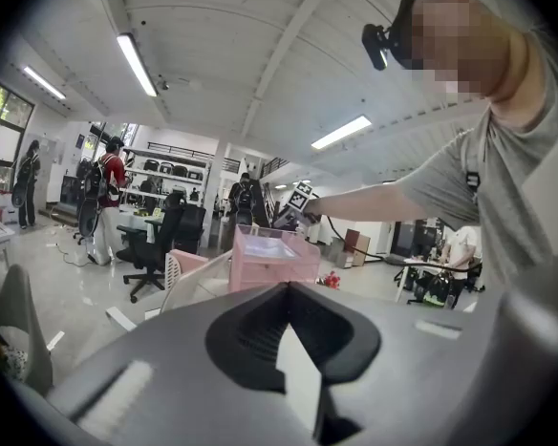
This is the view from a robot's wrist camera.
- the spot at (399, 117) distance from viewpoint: 57 inches
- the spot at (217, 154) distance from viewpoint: 119 inches
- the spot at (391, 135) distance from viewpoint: 68 inches
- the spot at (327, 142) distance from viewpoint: 84 inches
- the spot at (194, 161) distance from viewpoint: 99 inches
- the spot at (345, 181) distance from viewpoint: 161 inches
